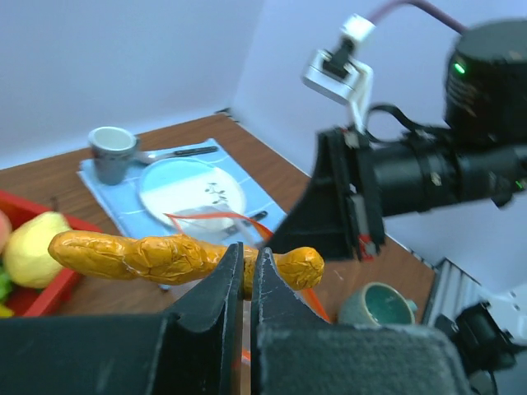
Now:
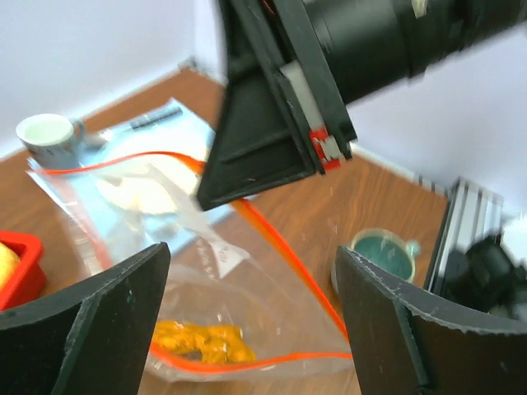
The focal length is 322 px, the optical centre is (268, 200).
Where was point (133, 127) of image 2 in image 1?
[177, 155]
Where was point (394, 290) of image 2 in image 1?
on the gripper
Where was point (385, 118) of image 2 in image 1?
hidden
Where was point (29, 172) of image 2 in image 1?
[78, 172]
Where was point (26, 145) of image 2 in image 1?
[93, 148]
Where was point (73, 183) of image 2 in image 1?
[118, 190]
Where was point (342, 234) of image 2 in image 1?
[347, 283]
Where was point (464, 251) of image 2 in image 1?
[448, 319]
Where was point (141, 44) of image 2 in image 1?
[194, 88]
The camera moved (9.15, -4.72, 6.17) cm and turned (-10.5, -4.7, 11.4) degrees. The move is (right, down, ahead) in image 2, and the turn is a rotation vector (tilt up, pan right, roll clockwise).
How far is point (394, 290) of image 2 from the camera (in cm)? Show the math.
Same point in image 1: it moves with the camera, so can't triangulate
Depth by eye ≈ 9.1 cm
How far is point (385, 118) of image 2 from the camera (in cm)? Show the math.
Same point in image 1: hidden, so can't triangulate
Depth by eye ≈ 69.9 cm
